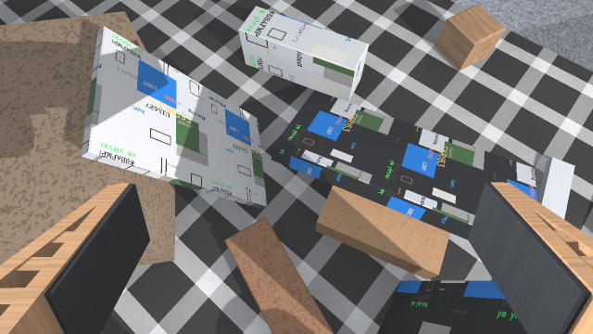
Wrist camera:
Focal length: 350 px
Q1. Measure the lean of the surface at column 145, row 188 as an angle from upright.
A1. Around 0°.

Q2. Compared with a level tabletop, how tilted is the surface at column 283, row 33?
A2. Around 0°.

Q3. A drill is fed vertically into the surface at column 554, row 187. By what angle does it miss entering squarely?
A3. Around 0°.

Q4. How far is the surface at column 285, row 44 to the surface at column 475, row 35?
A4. Around 14.2 centimetres.

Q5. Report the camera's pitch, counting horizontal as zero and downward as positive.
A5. Around 65°.

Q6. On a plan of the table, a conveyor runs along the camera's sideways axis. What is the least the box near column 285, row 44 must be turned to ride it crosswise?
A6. Around 62°.

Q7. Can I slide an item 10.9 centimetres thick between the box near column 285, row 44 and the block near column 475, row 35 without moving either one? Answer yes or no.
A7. No.

